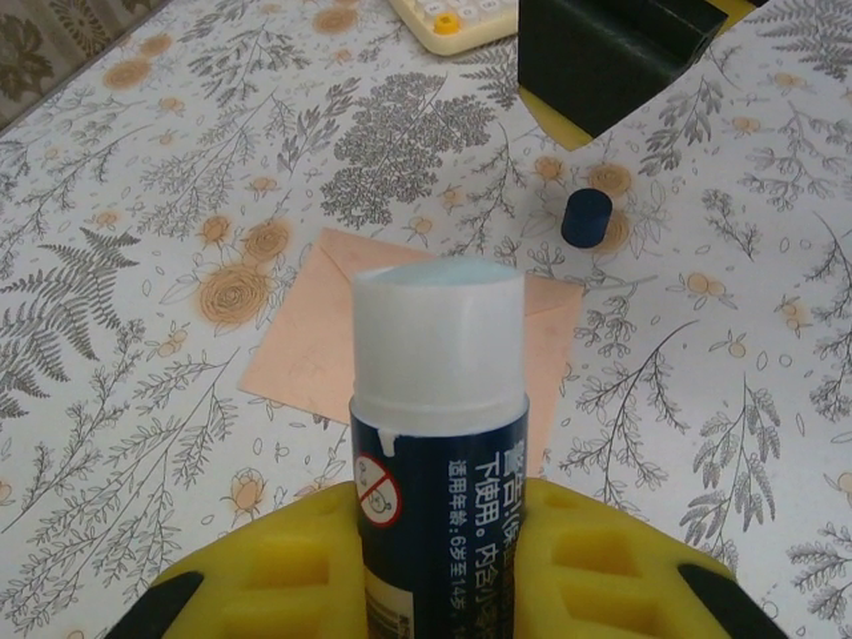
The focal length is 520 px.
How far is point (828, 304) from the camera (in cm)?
27.2
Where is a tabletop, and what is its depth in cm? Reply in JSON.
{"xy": [120, 266], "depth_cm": 32.7}
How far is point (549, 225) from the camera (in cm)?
31.4
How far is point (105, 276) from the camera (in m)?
0.324
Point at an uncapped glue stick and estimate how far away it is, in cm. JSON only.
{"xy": [439, 400], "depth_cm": 6.3}
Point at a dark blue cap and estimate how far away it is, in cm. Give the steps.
Position in the image: (586, 217)
Endpoints: (577, 248), (594, 189)
Apparent size = √((594 - 577)² + (248 - 189)²) = 61 px
Physical size ≈ 3.4 cm
Distance = focal length · physical size / apparent size = 520 · 3.4 / 61 = 29.0 cm
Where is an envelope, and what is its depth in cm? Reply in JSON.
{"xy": [320, 353], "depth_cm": 28.2}
